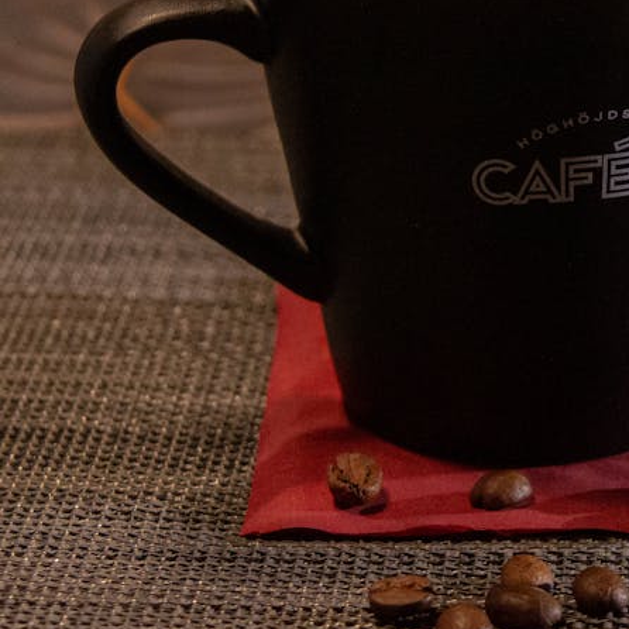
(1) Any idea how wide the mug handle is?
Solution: 2.8 cm
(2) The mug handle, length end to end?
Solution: 5.1 cm
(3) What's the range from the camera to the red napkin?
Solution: 37.0 cm
